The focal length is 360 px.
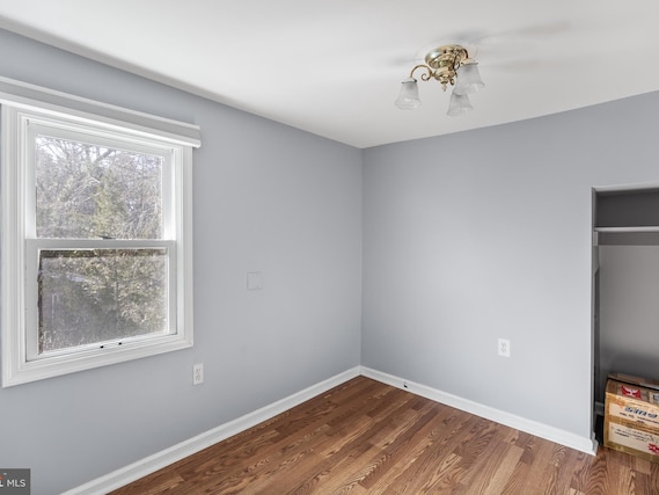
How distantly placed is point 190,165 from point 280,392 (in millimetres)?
1824

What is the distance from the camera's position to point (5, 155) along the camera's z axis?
1.53 metres

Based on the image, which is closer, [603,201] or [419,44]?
[419,44]

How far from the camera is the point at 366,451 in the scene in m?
2.32

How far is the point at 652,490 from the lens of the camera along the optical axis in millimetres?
1975

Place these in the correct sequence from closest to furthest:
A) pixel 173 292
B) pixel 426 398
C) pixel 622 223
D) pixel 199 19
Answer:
pixel 199 19
pixel 173 292
pixel 622 223
pixel 426 398

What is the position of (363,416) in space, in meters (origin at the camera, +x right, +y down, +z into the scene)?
(0.26, 1.30, 2.75)

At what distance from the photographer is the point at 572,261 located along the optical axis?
2432mm

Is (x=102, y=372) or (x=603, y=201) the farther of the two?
(x=603, y=201)

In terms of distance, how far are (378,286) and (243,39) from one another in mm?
2421

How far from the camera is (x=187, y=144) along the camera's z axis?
214 centimetres

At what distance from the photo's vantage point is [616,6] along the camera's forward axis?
1397 mm

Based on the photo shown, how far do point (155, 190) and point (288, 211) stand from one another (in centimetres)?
102

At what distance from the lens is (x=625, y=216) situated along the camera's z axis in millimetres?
2607

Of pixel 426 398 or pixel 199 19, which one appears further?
pixel 426 398

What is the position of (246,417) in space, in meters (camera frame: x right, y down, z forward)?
(-0.60, 1.21, 2.53)

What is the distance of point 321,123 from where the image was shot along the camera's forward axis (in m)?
2.77

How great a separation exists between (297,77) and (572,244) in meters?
2.08

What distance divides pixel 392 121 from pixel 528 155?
101 centimetres

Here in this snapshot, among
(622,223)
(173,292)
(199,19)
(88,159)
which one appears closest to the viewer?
(199,19)

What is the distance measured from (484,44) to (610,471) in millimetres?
2496

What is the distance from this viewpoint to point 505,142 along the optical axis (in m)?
2.71

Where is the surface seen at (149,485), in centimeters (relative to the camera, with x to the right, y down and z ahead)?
(-99, 130, 193)
